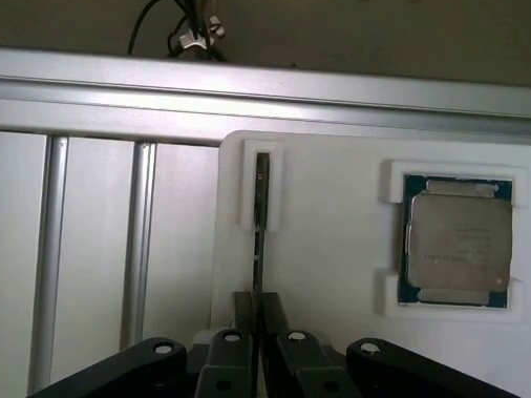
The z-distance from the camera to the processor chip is 164 mm.
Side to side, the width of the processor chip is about 43 mm.
